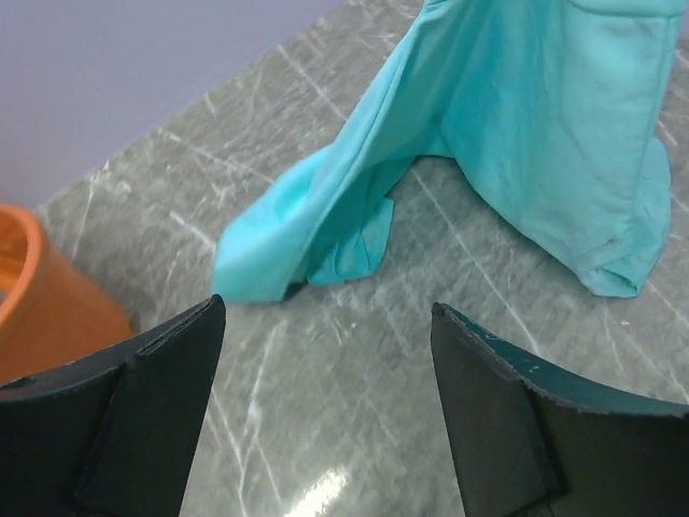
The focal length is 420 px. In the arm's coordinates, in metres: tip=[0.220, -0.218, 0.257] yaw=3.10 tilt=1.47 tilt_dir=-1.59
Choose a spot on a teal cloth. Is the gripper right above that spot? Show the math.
Teal cloth: pixel (536, 92)
Going straight down, the gripper lands at: (378, 443)
Gap right in the picture ≈ 0.136 m
Gap up in the picture ≈ 0.210 m
Picture right, in the arm's axes = (cos(yaw), sin(yaw)) = (cos(3.10), sin(3.10)) = (-0.999, 0.042)
Picture up, in the arm's axes = (-sin(yaw), cos(yaw)) = (-0.042, -0.999)
Move = gap right × picture right + gap up × picture up = 0.136 × (-0.999, 0.042) + 0.210 × (-0.042, -0.999) = (-0.145, -0.204) m
Target = tip + move = (0.220, -0.218) + (-0.145, -0.204) = (0.075, -0.422) m
Length of the move = √((-0.145)² + (-0.204)²) = 0.250 m
Lined up (within 0.02 m)? 0.250 ≥ 0.02, so no
